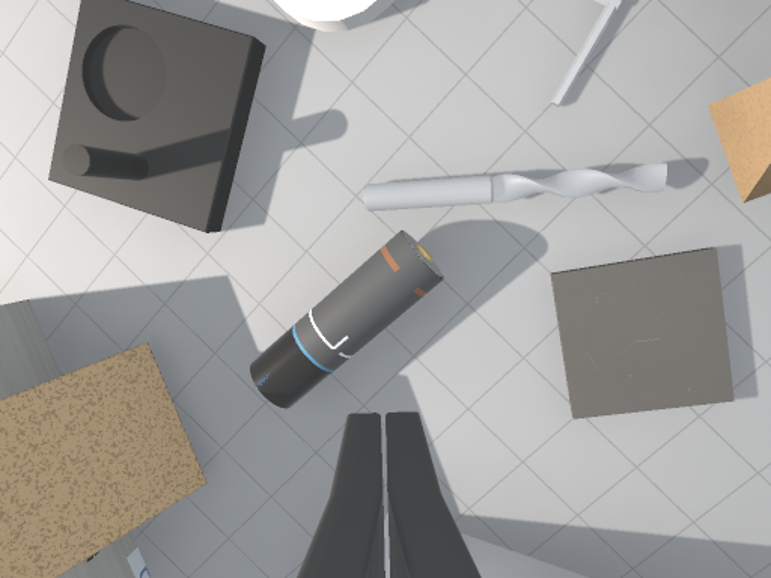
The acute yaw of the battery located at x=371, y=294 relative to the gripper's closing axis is 40 deg.
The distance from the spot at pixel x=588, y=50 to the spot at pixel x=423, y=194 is 66 mm.
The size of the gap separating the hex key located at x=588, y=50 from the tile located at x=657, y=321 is 52 mm.
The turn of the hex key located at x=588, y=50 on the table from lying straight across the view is 61 deg.
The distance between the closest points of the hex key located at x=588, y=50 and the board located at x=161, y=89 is 96 mm.
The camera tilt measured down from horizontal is 77 deg.
